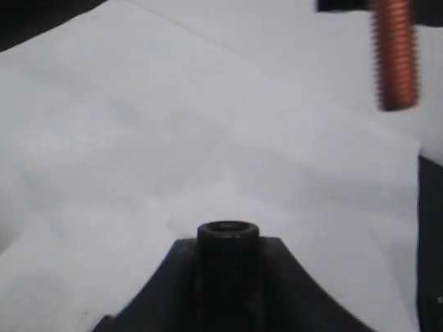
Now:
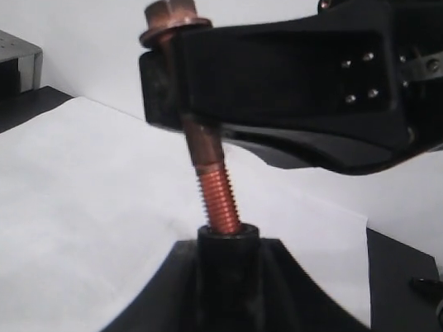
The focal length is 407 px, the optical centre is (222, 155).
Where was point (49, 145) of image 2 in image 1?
[86, 51]
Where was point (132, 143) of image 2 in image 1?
[173, 53]
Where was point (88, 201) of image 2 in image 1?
[129, 114]
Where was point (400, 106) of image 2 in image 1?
moved
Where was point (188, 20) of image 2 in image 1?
moved
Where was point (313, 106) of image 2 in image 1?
moved
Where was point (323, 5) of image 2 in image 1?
moved
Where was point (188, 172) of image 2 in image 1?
[231, 88]
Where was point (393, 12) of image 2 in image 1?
moved
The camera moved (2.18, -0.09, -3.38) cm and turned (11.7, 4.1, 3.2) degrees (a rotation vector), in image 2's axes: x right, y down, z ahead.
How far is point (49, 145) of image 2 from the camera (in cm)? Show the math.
Same point in image 1: (86, 51)
Lens distortion: small
With the camera's turn undone = (86, 51) rotated by (-11.7, -4.1, -3.2) degrees = (54, 143)
Disparity in x = 54 - 49 = 5 px, too small to triangulate
Estimated depth ≈ 60.7 cm
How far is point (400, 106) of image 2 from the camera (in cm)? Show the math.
Same point in image 1: it moved, so can't triangulate
Estimated depth ≈ 12.9 cm
